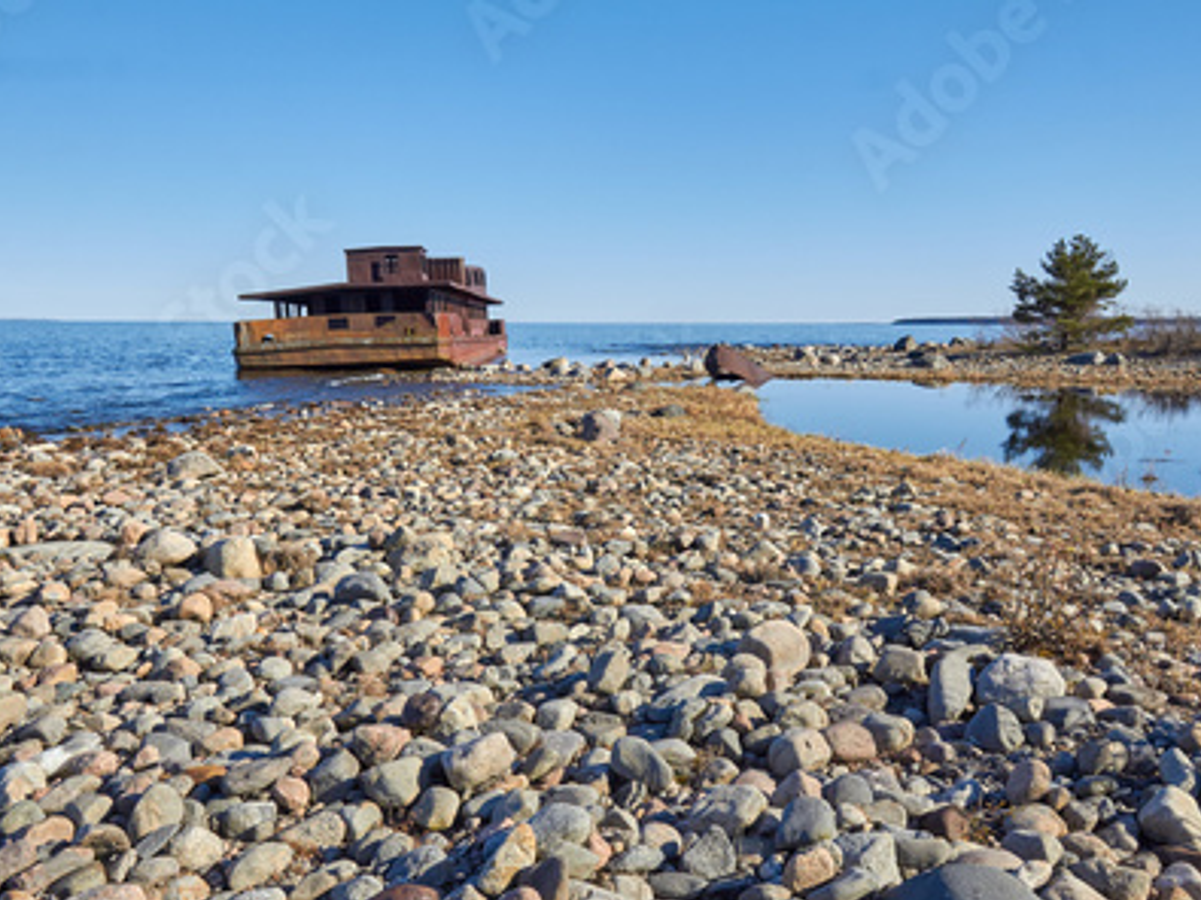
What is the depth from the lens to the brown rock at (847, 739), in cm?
368.1
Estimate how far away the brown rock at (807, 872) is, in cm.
276.8
